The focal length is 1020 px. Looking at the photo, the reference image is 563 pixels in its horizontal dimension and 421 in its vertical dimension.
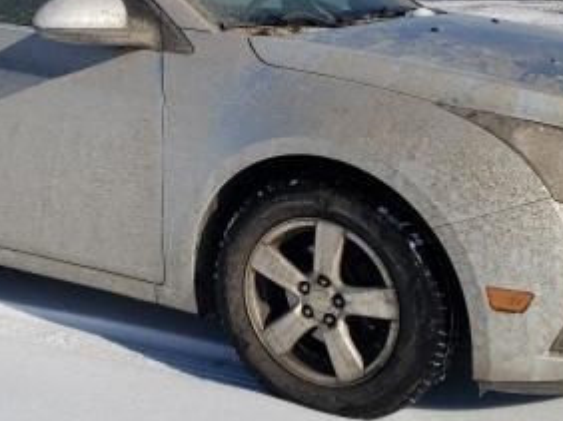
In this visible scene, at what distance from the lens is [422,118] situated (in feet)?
9.10

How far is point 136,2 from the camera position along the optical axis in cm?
321

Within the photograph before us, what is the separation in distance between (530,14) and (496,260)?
17.7 m

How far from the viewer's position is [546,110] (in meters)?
2.71

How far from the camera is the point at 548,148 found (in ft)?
8.76

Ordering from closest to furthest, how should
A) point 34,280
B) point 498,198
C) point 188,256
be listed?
point 498,198 < point 188,256 < point 34,280

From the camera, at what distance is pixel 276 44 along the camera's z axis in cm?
305

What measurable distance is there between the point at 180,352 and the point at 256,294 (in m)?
0.55

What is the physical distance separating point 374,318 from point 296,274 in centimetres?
26

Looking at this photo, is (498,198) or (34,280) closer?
(498,198)

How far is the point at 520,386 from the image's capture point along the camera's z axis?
9.20 ft

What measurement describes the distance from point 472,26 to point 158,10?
1.13 metres

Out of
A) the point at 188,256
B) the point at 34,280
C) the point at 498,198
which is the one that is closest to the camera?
the point at 498,198

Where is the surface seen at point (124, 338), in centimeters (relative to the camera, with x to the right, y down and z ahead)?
(-55, 45, 357)

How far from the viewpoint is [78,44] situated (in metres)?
3.27

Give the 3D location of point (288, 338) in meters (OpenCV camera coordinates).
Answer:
(0.02, 0.37, 3.01)

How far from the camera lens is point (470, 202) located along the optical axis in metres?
2.70

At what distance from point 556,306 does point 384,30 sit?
1.11 meters

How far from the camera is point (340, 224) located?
2873mm

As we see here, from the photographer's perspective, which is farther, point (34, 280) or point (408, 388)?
point (34, 280)

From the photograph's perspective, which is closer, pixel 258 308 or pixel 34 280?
pixel 258 308

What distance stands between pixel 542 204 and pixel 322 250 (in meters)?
0.62

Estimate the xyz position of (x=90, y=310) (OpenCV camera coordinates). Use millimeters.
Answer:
(-720, 377, 3828)
